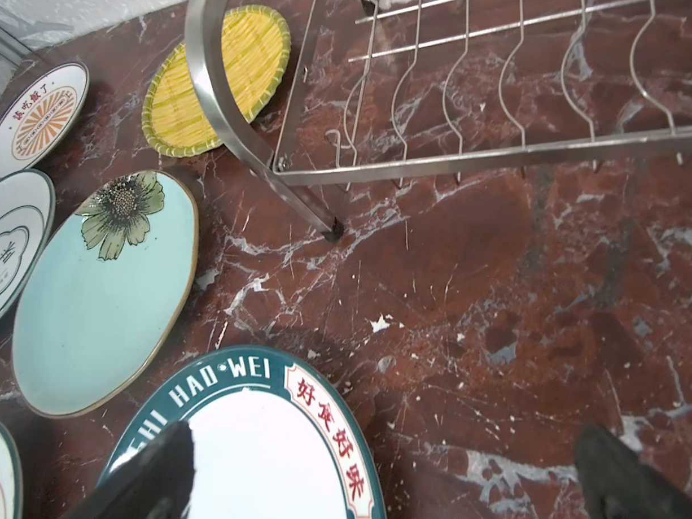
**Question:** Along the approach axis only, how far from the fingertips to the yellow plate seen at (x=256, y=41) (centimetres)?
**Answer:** 37.7 centimeters

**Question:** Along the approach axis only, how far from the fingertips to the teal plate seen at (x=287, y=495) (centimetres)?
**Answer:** 7.1 centimeters

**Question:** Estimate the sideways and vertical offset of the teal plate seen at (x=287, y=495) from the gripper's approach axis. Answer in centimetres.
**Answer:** 5.2 centimeters left, 14.5 centimeters down

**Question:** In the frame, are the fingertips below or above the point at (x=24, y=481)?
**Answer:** above

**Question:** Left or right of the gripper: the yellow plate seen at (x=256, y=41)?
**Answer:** left

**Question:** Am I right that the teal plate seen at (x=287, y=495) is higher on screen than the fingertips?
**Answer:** no

